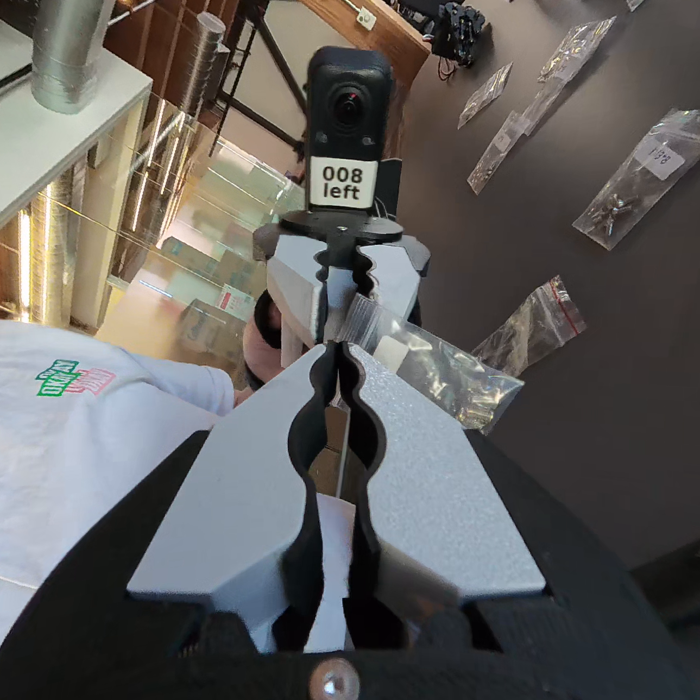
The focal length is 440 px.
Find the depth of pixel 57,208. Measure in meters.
3.81
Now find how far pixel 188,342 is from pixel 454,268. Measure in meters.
2.70
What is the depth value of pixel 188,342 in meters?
2.79
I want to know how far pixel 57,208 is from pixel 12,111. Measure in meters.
0.97
